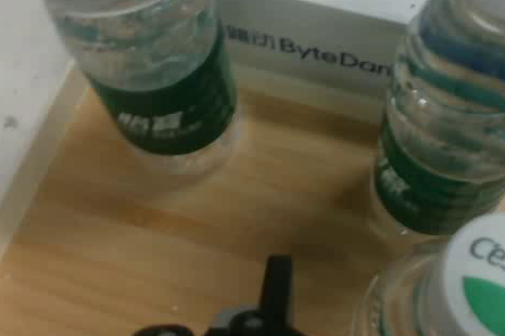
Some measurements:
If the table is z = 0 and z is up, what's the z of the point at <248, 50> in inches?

approx. 1.0 in

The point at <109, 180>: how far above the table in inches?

approx. 0.0 in

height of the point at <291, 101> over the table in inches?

approx. 0.0 in

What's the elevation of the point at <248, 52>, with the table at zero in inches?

approx. 0.9 in

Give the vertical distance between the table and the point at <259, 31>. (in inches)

approx. 1.8 in

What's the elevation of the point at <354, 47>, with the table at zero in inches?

approx. 2.0 in

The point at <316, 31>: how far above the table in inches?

approx. 2.2 in

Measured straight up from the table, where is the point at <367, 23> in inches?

approx. 2.8 in

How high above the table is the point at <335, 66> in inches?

approx. 1.2 in

